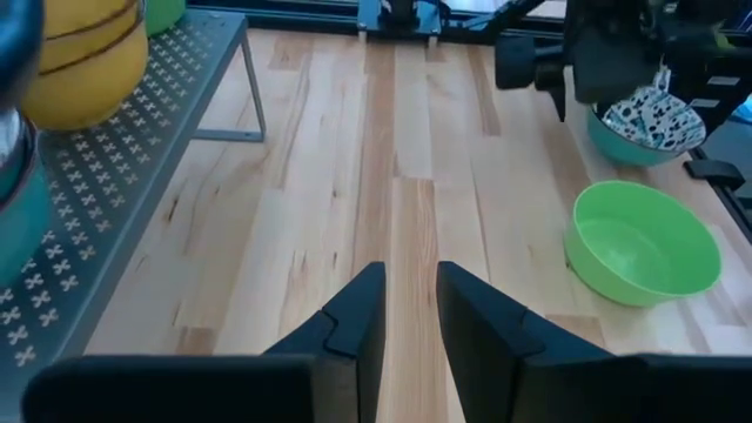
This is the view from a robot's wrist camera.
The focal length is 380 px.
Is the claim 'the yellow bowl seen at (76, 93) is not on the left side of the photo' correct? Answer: No.
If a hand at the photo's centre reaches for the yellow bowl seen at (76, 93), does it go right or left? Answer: Left.
